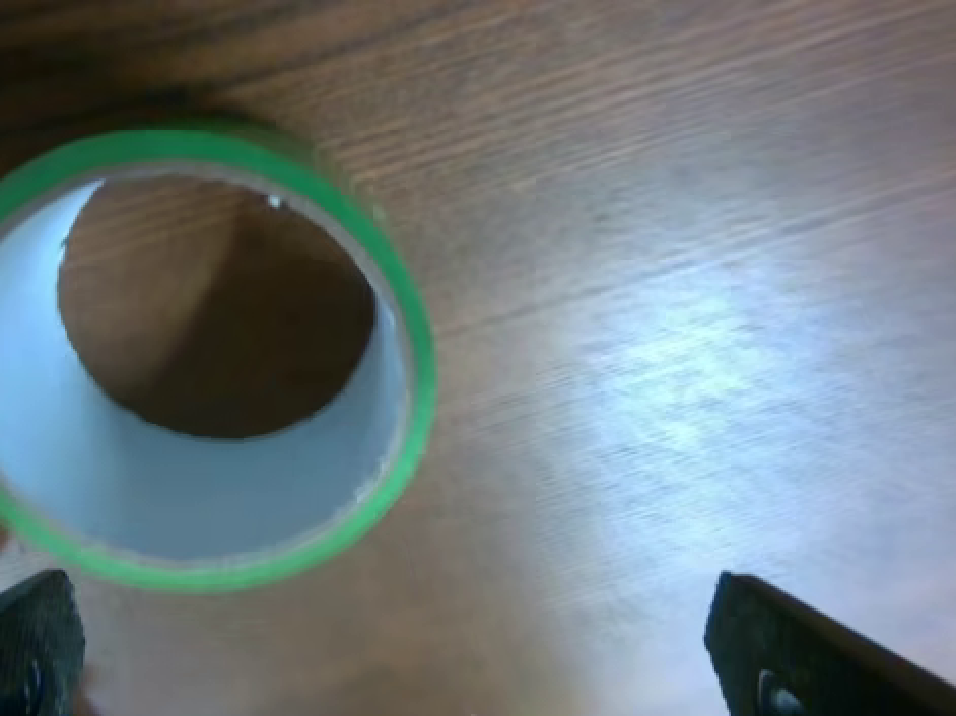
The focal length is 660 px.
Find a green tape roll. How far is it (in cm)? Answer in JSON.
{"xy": [169, 510], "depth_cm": 15.0}
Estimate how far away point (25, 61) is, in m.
0.140
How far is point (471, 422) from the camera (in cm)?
19.1
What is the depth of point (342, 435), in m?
0.167
